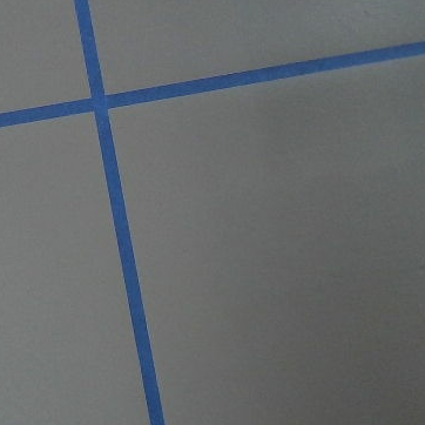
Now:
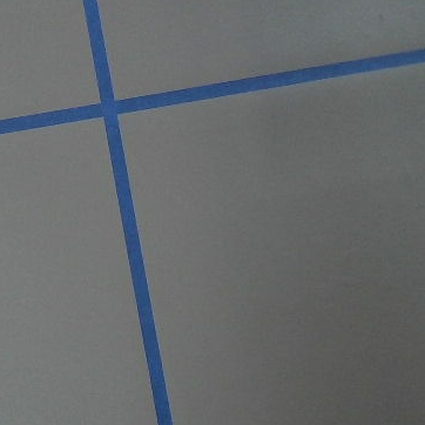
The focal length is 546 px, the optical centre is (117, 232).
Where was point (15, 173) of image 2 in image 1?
[8, 166]
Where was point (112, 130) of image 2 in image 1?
[102, 125]
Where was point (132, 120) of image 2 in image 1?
[122, 114]
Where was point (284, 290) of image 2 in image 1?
[273, 281]
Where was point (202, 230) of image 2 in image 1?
[192, 222]
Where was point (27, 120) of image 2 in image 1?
[19, 114]
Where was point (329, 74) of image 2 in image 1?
[315, 69]
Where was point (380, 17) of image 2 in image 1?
[365, 13]
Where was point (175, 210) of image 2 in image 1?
[165, 203]
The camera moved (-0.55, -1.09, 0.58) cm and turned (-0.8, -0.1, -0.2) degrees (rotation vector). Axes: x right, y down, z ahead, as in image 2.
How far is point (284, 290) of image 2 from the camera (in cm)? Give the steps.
In image 1: (273, 281)
Lens distortion: small
With the camera's turn undone = (273, 281) rotated by (0.8, 0.1, 0.2) degrees = (274, 274)
Shift in y = 274 - 290 = -16 px
Pixels from centre = 274 - 232 = 42 px
Depth = (focal length * move down - pixels from centre * move ahead) / shift = (546 * (-1.09) - 42 * 0.58) / (-16) = (-595.14 - 24.36) / (-16) = -619.5 / (-16) = 38.7 cm
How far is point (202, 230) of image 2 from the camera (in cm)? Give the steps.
In image 1: (192, 222)
Lens distortion: small
With the camera's turn undone = (192, 222) rotated by (0.8, 0.1, 0.2) degrees = (193, 215)
Shift in y = 215 - 230 = -15 px
Pixels from centre = 215 - 232 = -17 px
Depth = (focal length * move down - pixels from centre * move ahead) / shift = (546 * (-1.09) - (-17) * 0.58) / (-15) = (-595.14 - (-9.86)) / (-15) = -585.28 / (-15) = 39.0 cm
